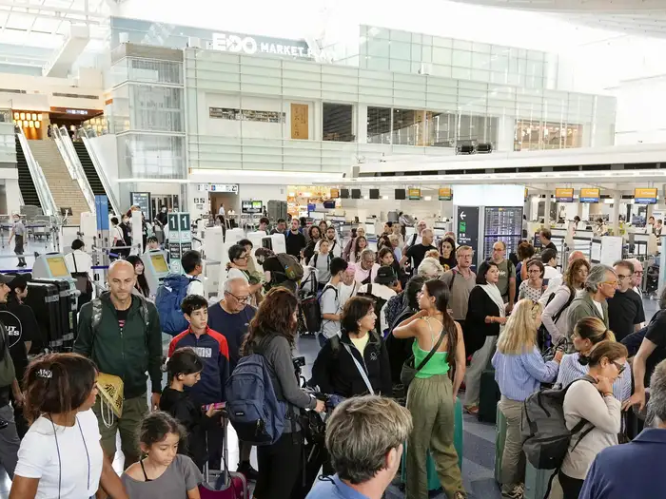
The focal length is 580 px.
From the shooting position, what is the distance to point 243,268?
5899 millimetres

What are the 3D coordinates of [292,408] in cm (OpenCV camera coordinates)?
(-23, 92, 337)

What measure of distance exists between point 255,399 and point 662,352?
110 inches

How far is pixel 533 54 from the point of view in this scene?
42.5m

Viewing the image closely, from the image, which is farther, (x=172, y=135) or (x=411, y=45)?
(x=411, y=45)

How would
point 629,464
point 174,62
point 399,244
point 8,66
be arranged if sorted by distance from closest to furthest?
point 629,464 < point 399,244 < point 174,62 < point 8,66

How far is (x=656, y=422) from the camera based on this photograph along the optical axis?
1.89m

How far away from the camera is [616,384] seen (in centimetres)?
332

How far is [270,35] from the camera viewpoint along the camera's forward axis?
45.1 metres

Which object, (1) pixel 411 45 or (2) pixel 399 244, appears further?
(1) pixel 411 45

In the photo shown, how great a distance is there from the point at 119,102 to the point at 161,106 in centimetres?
250

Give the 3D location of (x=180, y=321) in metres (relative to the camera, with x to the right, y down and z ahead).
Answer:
(-1.46, 0.70, 5.69)

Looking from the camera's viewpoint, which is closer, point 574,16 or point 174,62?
point 574,16

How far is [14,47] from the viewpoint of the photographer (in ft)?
164

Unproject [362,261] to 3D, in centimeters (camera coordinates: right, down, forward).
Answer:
(37, 16, 725)

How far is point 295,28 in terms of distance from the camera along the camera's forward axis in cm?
4677

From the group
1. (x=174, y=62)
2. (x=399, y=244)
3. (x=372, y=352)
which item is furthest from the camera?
(x=174, y=62)

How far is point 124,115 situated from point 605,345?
107ft

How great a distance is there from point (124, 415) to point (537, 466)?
8.86 feet

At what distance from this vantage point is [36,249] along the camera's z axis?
2103 cm

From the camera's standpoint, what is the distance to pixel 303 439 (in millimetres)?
3428

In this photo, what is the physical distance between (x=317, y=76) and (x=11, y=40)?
30712 mm

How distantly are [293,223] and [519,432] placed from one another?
9.16m
